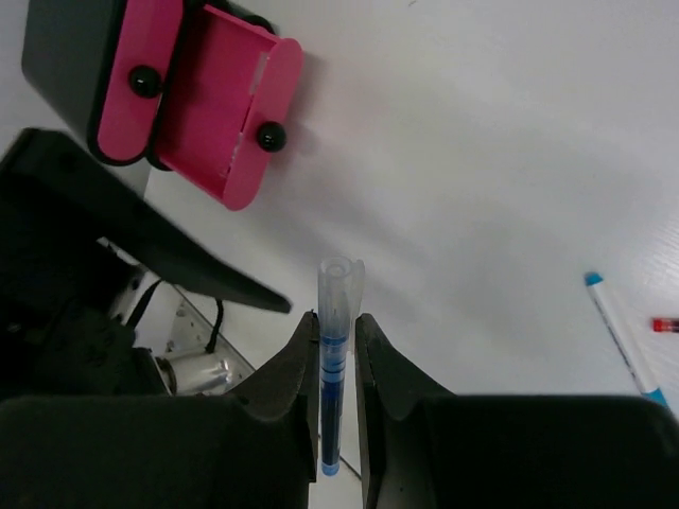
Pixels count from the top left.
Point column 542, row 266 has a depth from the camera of 34.4 centimetres.
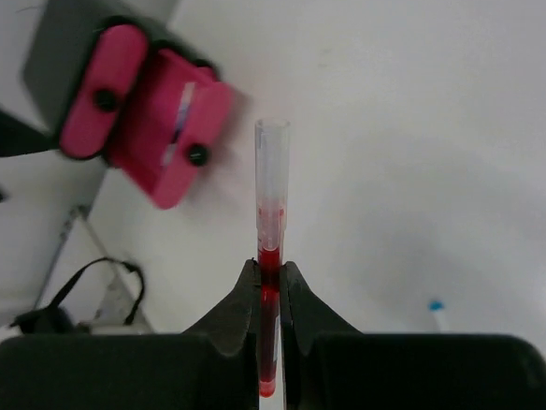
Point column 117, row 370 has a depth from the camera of 3.2 centimetres.
